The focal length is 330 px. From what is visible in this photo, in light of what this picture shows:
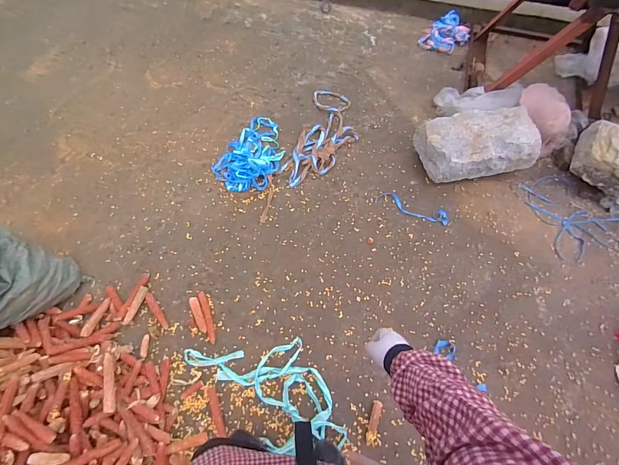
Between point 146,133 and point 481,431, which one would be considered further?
point 146,133

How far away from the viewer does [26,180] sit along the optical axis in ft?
5.765

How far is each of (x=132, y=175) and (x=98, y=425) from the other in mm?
1178

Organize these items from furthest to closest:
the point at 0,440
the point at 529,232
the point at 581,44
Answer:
the point at 581,44
the point at 529,232
the point at 0,440

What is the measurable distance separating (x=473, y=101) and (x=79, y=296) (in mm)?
2191

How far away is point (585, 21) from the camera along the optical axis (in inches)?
56.22

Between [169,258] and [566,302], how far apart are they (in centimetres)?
178.5

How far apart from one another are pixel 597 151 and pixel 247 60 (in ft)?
6.701

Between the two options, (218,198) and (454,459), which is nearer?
(454,459)

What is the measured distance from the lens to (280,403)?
1250 mm

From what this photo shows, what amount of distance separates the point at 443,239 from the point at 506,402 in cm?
69.4

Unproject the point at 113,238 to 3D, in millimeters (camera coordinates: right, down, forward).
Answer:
(-938, 28, 1569)

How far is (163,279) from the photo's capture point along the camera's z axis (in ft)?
4.810

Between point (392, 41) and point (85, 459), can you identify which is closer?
point (85, 459)

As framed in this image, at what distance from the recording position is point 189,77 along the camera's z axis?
2.124 meters

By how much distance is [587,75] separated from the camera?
2051 mm

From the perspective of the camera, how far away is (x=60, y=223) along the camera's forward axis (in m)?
1.588

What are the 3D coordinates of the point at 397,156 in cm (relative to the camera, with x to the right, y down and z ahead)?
(48.0, -41.3, 178.8)

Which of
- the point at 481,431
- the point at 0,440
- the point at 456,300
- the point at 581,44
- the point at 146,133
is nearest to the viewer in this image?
the point at 481,431

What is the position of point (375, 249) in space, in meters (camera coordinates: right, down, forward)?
(0.307, 0.078, 1.530)

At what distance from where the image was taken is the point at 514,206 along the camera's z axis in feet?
5.453

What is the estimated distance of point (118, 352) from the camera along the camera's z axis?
130.1cm

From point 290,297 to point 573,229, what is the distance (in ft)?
4.630
